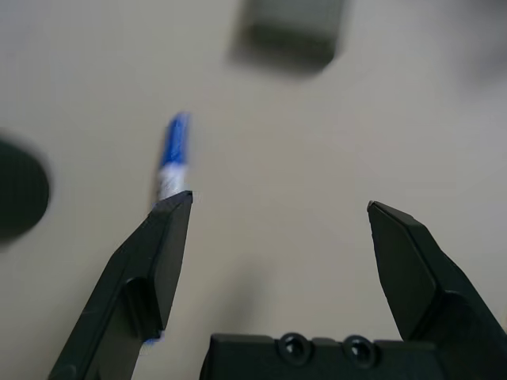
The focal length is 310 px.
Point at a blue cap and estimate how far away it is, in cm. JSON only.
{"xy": [175, 144], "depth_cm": 19.4}
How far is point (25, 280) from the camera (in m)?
0.187
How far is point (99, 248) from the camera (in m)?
0.192
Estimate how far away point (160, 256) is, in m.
0.085
